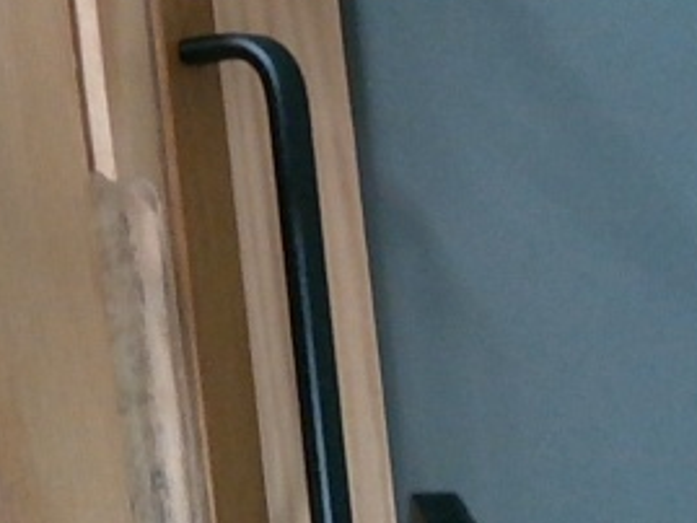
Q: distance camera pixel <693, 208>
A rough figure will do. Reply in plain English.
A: The depth is 36 cm.
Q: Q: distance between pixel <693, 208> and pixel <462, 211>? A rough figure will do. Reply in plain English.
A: Around 8 cm.
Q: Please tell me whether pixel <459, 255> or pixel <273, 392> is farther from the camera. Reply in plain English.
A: Pixel <459, 255> is more distant.
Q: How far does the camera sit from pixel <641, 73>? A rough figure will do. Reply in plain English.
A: About 36 cm from the camera.
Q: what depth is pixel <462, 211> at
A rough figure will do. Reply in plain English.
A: The camera is 39 cm from pixel <462, 211>.
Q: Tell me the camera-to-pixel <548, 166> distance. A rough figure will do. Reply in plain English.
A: Somewhere near 38 cm.
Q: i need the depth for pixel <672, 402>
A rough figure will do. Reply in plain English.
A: Roughly 38 cm from the viewpoint.
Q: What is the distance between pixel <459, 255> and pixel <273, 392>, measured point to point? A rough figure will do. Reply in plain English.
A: Approximately 12 cm.
